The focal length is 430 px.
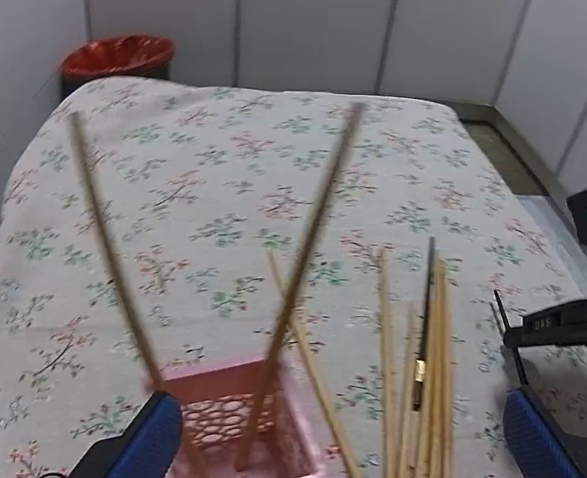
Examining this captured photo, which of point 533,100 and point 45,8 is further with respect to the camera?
point 533,100

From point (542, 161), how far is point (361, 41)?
59.6 cm

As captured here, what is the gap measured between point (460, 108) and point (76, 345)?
4.158ft

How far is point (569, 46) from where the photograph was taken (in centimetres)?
85.5

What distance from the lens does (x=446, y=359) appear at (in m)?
0.33

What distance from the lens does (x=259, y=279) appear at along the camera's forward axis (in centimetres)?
38.7

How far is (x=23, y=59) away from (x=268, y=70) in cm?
65.2

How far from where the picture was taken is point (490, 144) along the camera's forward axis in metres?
1.22

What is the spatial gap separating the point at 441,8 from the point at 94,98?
3.026 feet

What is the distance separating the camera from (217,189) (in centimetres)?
47.3

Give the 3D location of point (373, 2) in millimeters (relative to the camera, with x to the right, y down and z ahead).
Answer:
(190, -623, 1001)

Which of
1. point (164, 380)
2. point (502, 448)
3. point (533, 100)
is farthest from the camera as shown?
point (533, 100)

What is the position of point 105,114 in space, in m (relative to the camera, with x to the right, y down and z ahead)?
(-0.260, -0.173, 0.538)

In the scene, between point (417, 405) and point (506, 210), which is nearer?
point (417, 405)

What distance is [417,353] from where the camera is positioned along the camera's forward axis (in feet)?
1.10

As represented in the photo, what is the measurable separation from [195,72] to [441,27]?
2.231 ft

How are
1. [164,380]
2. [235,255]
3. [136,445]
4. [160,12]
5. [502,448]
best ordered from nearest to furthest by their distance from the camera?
[136,445], [164,380], [502,448], [235,255], [160,12]

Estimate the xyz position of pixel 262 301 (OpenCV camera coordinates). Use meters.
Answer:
(-0.027, 0.053, 0.370)

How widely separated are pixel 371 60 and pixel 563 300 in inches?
36.71

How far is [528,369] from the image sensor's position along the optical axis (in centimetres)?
32.4

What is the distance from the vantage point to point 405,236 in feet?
1.44

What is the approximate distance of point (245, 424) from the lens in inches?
10.38

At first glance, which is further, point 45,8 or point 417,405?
point 45,8
